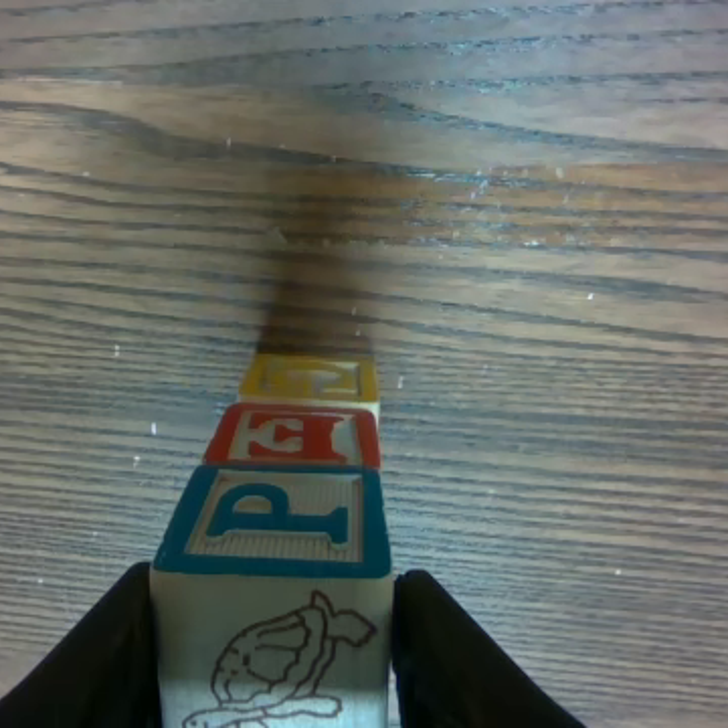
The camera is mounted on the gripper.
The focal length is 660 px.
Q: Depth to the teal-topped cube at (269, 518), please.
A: 3.6 inches
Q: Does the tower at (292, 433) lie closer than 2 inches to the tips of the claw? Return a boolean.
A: true
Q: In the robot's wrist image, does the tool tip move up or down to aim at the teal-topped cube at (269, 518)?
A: up
